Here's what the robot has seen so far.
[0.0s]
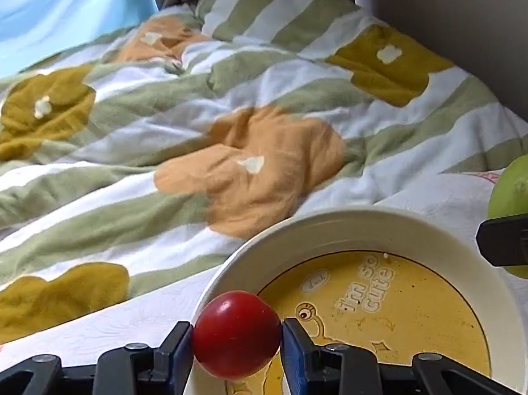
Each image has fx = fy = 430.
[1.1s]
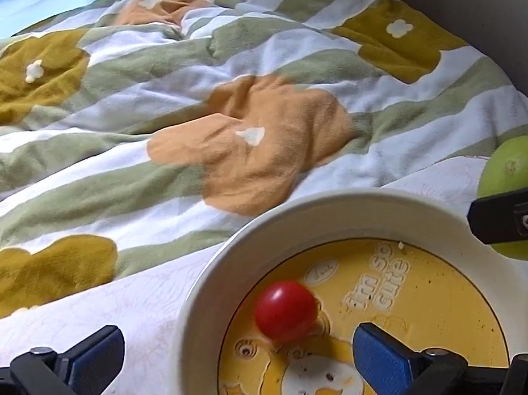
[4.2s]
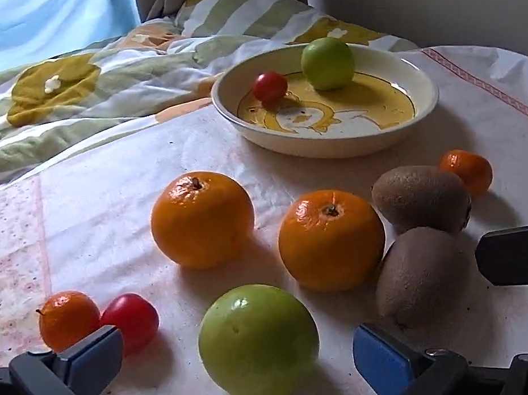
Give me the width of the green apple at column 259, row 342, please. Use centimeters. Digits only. 5.1
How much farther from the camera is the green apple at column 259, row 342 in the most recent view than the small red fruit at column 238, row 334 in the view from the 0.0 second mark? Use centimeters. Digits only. 2.9
